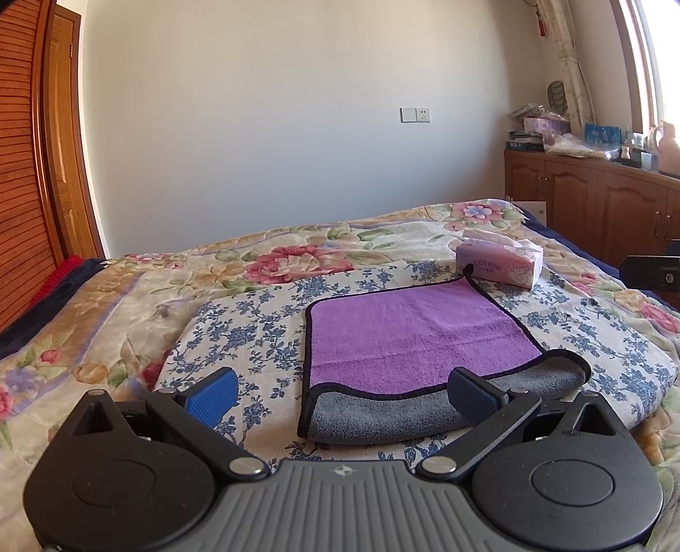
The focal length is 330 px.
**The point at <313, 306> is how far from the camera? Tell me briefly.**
Looking through the camera, the point at <313, 306> is about 20.8 in away.

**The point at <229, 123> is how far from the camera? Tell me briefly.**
Looking through the camera, the point at <229, 123> is about 60.6 in away.

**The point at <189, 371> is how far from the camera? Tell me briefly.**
Looking through the camera, the point at <189, 371> is about 15.4 in away.

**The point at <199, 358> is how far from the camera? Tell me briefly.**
Looking through the camera, the point at <199, 358> is about 16.6 in away.

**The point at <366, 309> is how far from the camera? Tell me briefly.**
Looking through the camera, the point at <366, 309> is about 19.7 in away.

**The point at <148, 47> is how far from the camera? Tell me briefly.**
Looking through the camera, the point at <148, 47> is about 50.0 in away.

